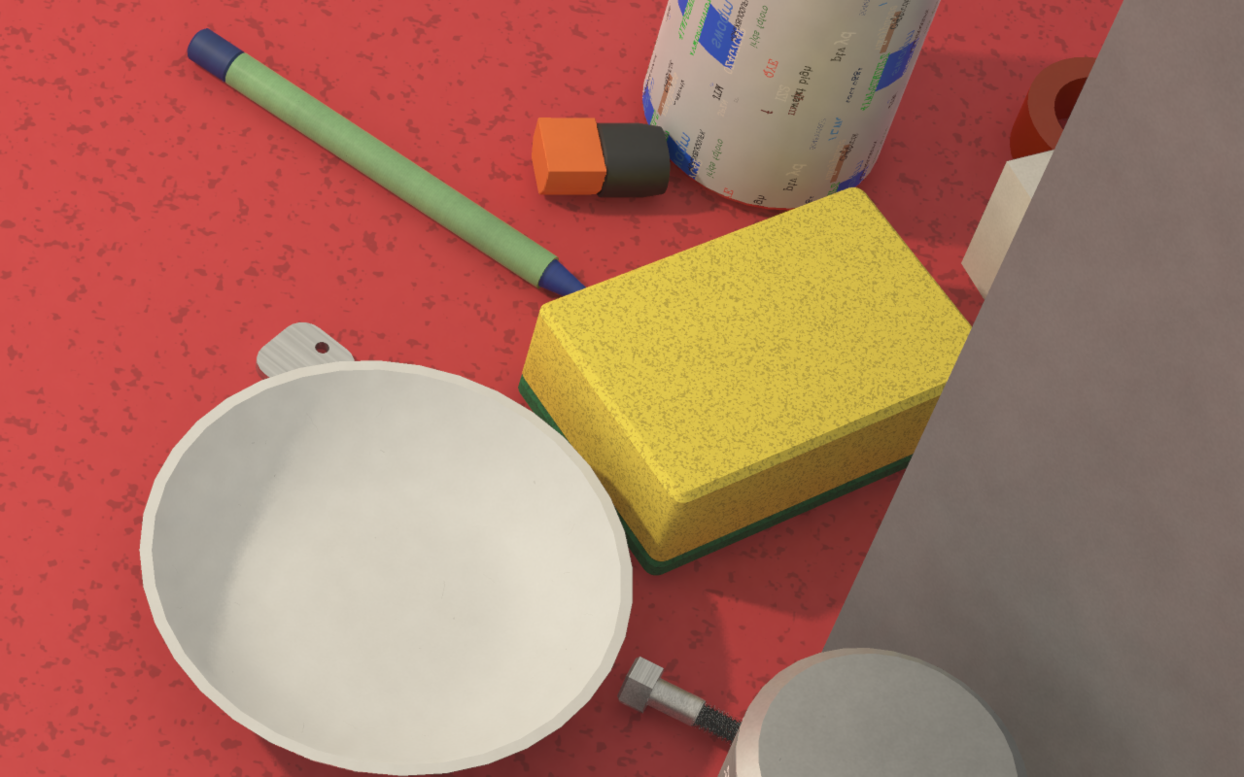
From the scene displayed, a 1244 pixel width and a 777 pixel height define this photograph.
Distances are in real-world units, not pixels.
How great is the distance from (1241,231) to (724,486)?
0.808ft

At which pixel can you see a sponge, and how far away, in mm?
(747,375), 850 mm

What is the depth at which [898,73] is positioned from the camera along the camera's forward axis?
903mm

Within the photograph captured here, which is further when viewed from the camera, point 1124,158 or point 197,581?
point 197,581

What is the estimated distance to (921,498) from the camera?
28.74 inches

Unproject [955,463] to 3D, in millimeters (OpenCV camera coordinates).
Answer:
(75, 17, 714)

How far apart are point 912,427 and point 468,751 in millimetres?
164

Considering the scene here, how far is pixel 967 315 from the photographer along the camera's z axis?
92.9cm

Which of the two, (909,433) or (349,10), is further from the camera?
(349,10)

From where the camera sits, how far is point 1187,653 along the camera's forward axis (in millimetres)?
673

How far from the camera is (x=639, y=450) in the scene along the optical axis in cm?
83.0

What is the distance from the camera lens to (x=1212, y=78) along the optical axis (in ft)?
1.96

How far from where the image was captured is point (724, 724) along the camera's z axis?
2.678 feet

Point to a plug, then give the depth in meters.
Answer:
(600, 157), 0.916 meters

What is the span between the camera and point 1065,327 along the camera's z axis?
0.66 m

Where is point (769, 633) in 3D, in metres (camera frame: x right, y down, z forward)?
(0.039, 0.066, 0.847)

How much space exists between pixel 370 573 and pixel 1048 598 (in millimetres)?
202

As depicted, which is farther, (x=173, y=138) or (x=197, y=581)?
(x=173, y=138)

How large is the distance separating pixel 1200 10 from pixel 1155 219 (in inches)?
1.99
